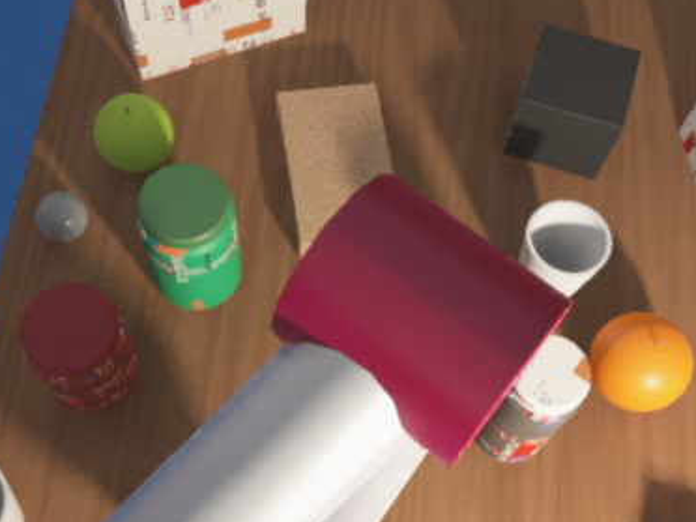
| line length the jar located at (189,234) to the spot at (485,304) (mm) | 351 |
| sensor-to-jar located at (189,234) distance (mm) | 703 |
| the ball located at (62,216) observed depth (mm) | 801 |
| camera depth of the spot at (350,320) (mm) | 409 |
| distance camera to the spot at (668,300) (mm) | 845 |
